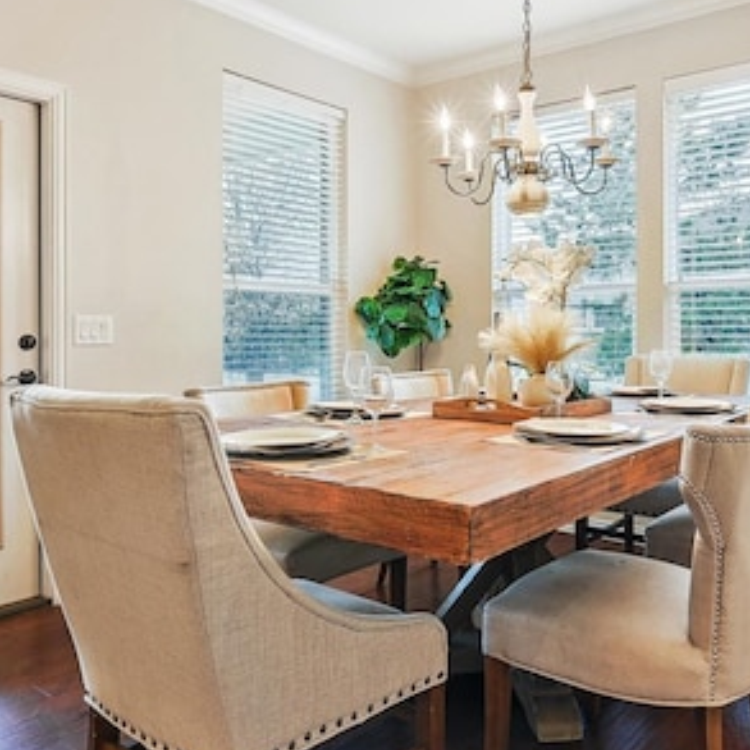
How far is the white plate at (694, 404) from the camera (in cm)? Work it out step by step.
Opposite edges: (640, 405), (736, 405)
Actual size ≈ 30.7 cm
Apparent size = 736 - 640 = 96 px
Focal length ≈ 790 px
Distance = focal length * actual size / apparent size = 790 * 30.7 / 96 = 252.6 cm
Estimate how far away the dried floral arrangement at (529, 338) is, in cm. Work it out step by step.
Opposite edges: (502, 360), (569, 311)
Actual size ≈ 23.4 cm
Apparent size = sqrt((569 - 502)^2 + (360 - 311)^2) = 83 px
Distance = focal length * actual size / apparent size = 790 * 23.4 / 83 = 222.7 cm
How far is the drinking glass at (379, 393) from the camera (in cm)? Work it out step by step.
Opposite edges: (372, 365), (381, 421)
Actual size ≈ 16.2 cm
Apparent size = sqrt((381 - 372)^2 + (421 - 365)^2) = 57 px
Distance = focal length * actual size / apparent size = 790 * 16.2 / 57 = 224.5 cm
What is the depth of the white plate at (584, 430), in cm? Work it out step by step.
Opposite edges: (515, 429), (639, 432)
Actual size ≈ 29.3 cm
Apparent size = sqrt((639 - 515)^2 + (432 - 429)^2) = 124 px
Distance = focal length * actual size / apparent size = 790 * 29.3 / 124 = 186.7 cm
